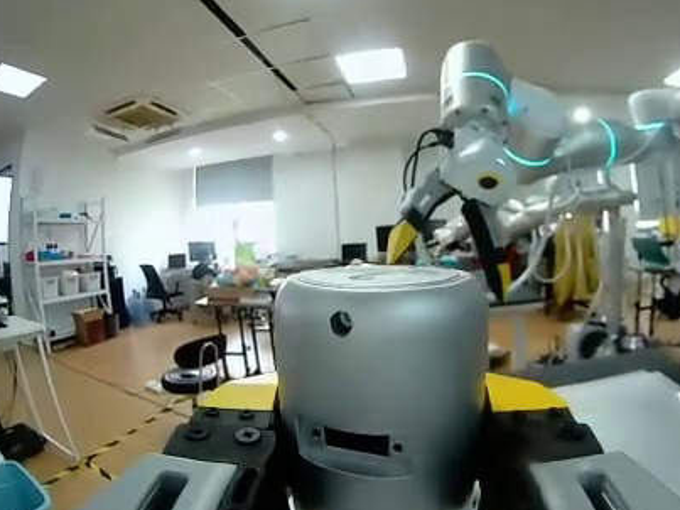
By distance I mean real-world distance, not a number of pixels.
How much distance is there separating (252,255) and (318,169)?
3.114 meters

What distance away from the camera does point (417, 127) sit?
178.44 inches

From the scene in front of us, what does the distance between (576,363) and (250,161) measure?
17.476ft

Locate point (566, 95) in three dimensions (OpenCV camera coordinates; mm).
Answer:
(2572, -1824, 3211)

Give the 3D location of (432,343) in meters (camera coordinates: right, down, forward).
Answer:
(0.018, 0.018, 0.070)

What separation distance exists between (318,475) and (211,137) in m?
4.881

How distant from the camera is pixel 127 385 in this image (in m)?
2.395

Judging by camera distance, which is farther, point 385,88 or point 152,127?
point 152,127

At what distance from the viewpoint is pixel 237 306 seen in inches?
78.53

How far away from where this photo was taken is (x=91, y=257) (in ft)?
12.729

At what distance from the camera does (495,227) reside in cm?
42.0

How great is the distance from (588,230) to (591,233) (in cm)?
5.5

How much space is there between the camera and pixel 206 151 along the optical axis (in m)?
4.888

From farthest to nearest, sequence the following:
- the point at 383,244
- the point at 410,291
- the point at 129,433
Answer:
the point at 383,244 > the point at 129,433 > the point at 410,291

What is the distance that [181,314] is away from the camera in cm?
516.1

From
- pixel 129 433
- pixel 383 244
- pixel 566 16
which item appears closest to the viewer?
pixel 129 433

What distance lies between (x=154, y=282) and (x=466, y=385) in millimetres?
5526

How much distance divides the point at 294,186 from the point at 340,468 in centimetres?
529.5

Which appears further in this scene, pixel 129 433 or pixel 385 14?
pixel 385 14

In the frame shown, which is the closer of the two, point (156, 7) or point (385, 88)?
point (156, 7)

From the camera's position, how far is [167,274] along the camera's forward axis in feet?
17.553

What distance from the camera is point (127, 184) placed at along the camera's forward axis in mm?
4721

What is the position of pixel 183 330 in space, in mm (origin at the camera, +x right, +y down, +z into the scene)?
(-2066, 1000, 4298)
